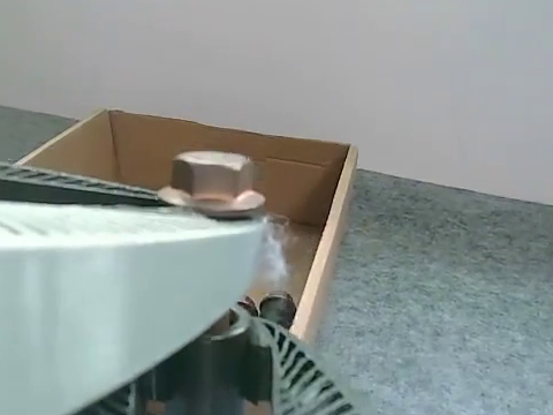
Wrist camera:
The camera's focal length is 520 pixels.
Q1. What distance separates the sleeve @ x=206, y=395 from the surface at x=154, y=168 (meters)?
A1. 0.308 m

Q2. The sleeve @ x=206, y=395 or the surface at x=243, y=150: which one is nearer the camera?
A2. the sleeve @ x=206, y=395

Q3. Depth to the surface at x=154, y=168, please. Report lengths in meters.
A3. 0.398 m

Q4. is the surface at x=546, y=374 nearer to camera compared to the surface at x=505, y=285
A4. yes

